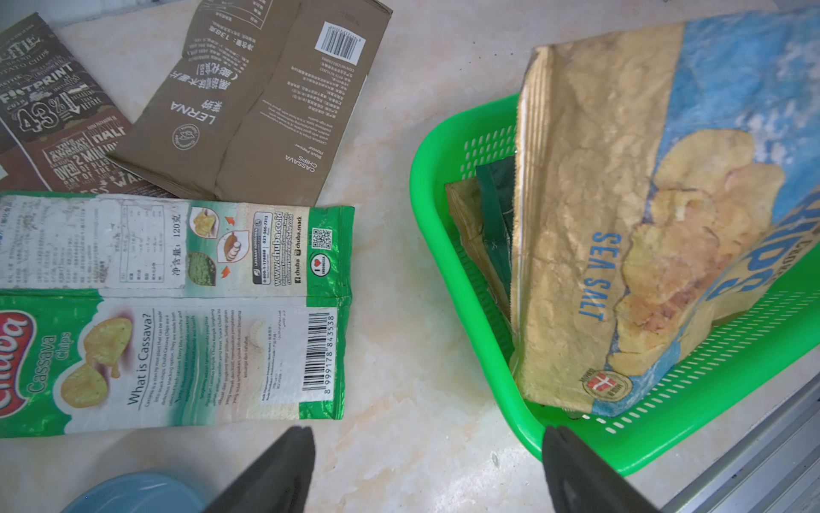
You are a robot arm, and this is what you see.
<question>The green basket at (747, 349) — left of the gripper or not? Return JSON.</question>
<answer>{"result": false}</answer>
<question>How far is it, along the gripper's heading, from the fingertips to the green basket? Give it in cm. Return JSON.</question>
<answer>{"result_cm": 11}</answer>
